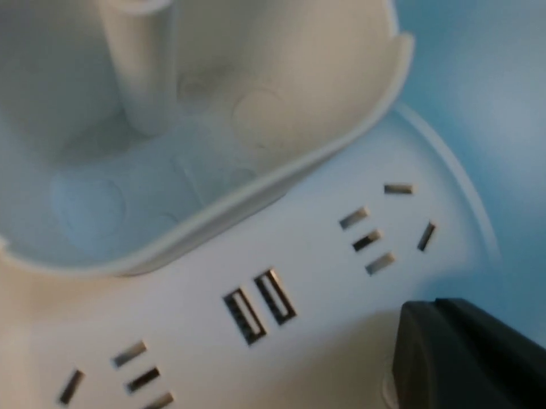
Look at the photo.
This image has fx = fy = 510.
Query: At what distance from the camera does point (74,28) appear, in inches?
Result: From the viewpoint of this photo, point (74,28) is 3.5 inches away.
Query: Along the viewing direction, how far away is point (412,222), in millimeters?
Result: Point (412,222) lies at roughly 132 millimeters from the camera.
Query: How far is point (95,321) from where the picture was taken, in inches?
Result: Relative to the camera, point (95,321) sits at a depth of 4.5 inches.
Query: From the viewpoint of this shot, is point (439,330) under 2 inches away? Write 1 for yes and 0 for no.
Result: 0
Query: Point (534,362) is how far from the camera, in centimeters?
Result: The camera is separated from point (534,362) by 9.4 centimeters.
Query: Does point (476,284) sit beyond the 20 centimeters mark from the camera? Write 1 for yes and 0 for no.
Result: 0
